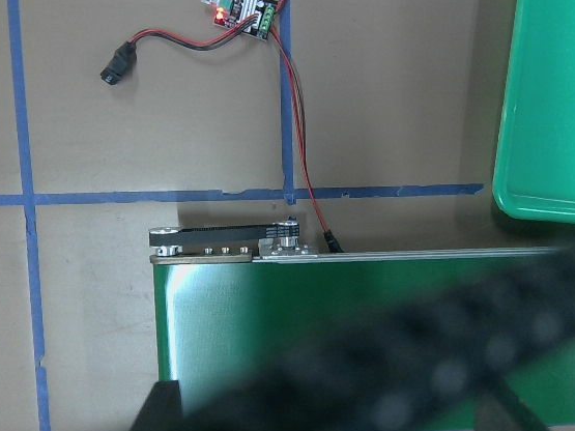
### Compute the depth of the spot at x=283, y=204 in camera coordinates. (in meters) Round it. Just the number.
0.45

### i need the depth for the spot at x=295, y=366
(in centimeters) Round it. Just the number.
13

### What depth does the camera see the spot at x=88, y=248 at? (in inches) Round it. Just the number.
18

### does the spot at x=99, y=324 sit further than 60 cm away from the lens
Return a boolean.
False

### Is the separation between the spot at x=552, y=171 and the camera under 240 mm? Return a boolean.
False

